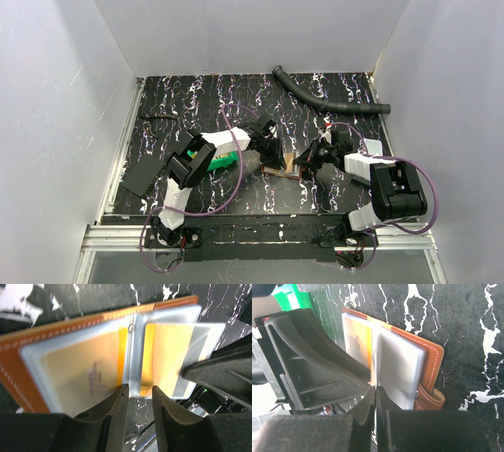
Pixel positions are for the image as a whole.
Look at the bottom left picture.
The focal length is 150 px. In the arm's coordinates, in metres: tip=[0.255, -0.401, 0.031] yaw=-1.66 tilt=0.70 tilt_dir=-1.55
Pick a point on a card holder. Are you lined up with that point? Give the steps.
Card holder: pixel (83, 321)
Going straight down, the gripper lands at: (139, 387)
Error right in the picture ≈ -0.031 m
Error up in the picture ≈ 0.078 m
Picture right, in the arm's axes = (cos(yaw), sin(yaw)) = (cos(-1.66), sin(-1.66)) = (-0.089, -0.996)
Picture up, in the arm's axes = (-sin(yaw), cos(yaw)) = (0.996, -0.089)
Move = error right * picture right + error up * picture up = -0.031 * (-0.089, -0.996) + 0.078 * (0.996, -0.089) = (0.080, 0.024) m
New position = tip + move = (0.255, -0.401) + (0.080, 0.024) = (0.335, -0.377) m
Length of the move = sqrt(0.080^2 + 0.024^2) = 0.084 m
Lined up (within 0.02 m)? 0.084 >= 0.02, so no
